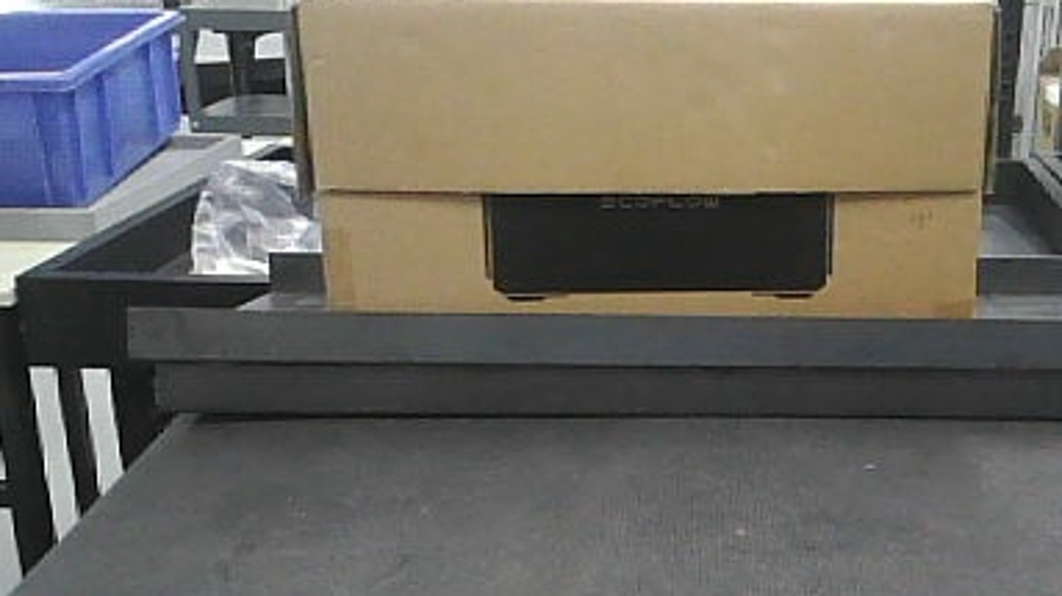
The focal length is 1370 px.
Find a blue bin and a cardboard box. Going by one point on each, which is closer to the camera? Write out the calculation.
Blue bin: pixel (34, 106), depth ≈ 145.4 cm
Cardboard box: pixel (736, 142), depth ≈ 92.5 cm
Compare the depths: 92.5 < 145.4
Closer: cardboard box
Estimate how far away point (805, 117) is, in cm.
92.4
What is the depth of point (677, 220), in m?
0.947
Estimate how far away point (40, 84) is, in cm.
144.3
